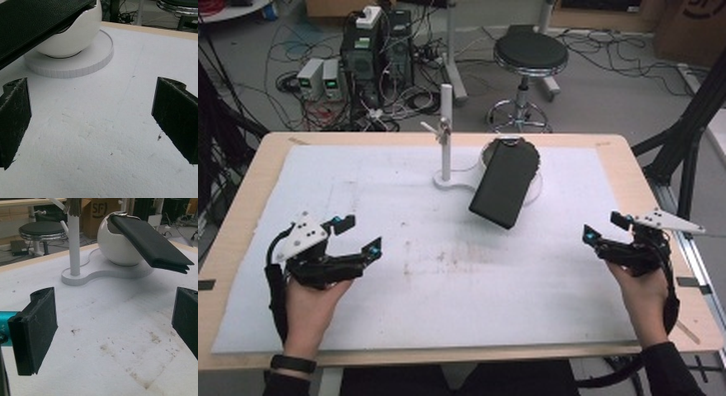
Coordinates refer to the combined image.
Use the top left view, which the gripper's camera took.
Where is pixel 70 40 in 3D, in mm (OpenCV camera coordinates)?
(-41, -84, 252)

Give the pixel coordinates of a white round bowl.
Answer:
[78,35]

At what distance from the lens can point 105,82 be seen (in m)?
0.276

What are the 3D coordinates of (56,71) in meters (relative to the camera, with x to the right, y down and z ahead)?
(-0.066, -0.043, 0.274)

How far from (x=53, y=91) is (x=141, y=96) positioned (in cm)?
12.5

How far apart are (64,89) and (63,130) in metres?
0.072

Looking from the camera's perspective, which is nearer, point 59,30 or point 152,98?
point 59,30

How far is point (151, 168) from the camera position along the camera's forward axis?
0.183 m

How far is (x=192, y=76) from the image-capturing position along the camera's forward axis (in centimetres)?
28.9

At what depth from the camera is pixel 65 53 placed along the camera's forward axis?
0.274 m

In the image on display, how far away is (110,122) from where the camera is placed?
222mm

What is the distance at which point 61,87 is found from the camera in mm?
265

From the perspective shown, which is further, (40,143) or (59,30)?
(59,30)

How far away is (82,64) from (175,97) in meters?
0.209

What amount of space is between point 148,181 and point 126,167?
2.2 centimetres

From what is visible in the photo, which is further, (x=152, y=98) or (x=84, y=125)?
(x=152, y=98)

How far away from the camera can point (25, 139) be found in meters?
0.200

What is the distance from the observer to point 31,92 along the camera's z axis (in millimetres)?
255
